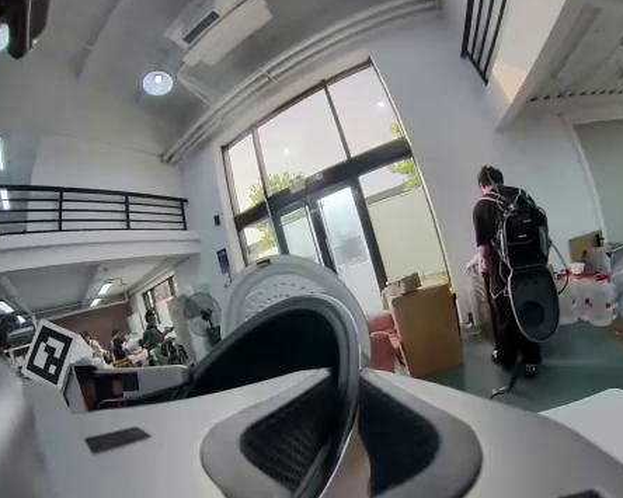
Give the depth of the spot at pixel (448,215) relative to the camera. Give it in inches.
91.4
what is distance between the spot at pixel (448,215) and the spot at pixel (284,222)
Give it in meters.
2.656
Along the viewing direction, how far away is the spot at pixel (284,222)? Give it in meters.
3.810
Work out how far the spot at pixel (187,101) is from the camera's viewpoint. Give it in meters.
4.104
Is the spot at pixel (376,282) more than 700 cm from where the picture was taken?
nope
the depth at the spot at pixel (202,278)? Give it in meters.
4.415
